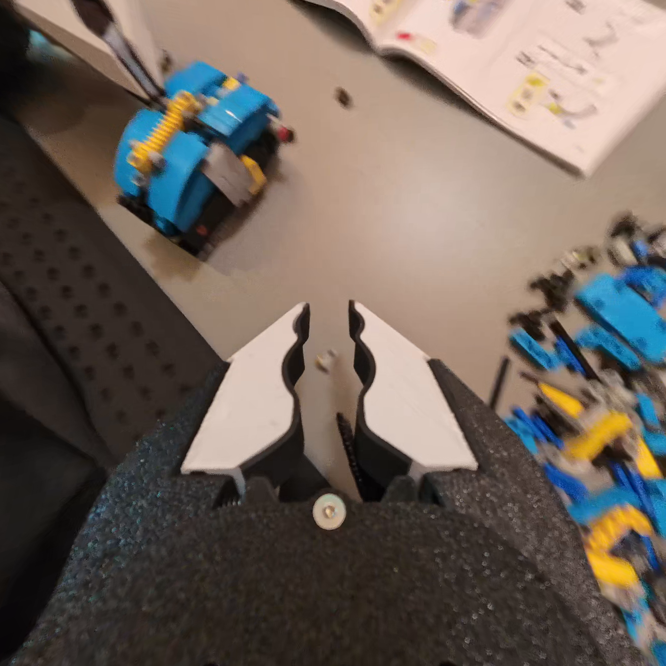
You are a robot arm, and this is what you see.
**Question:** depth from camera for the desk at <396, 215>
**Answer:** 20.8 cm

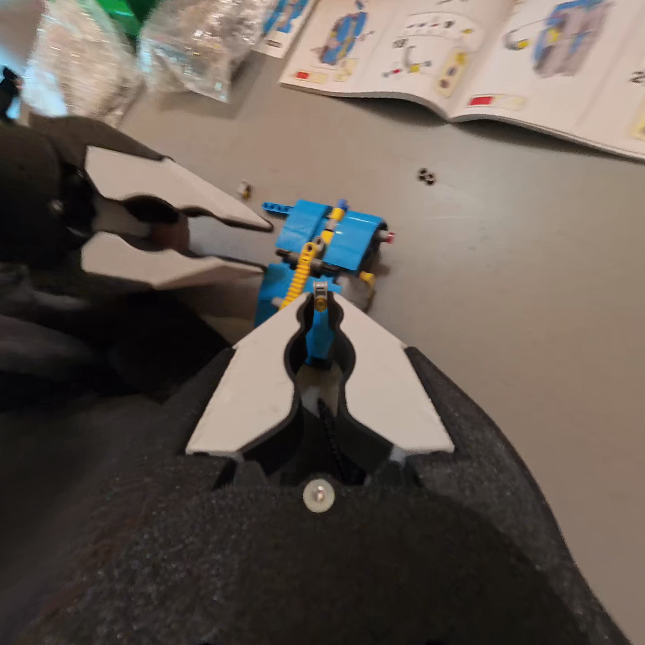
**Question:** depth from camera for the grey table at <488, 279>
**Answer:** 19.5 cm

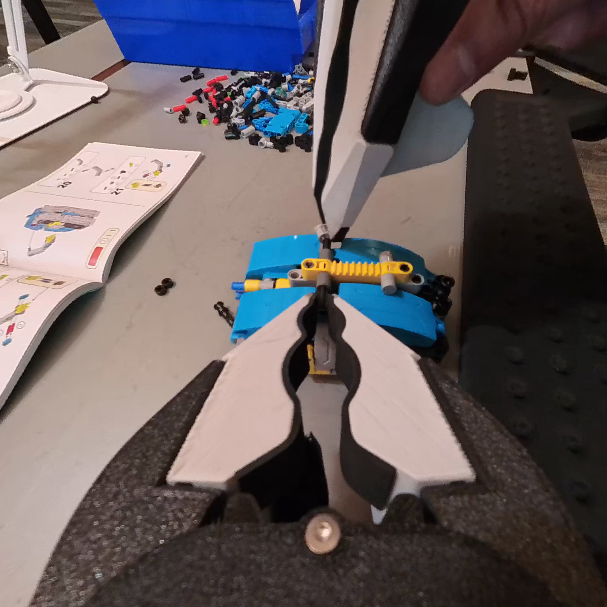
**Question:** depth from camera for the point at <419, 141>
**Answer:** 13.3 cm

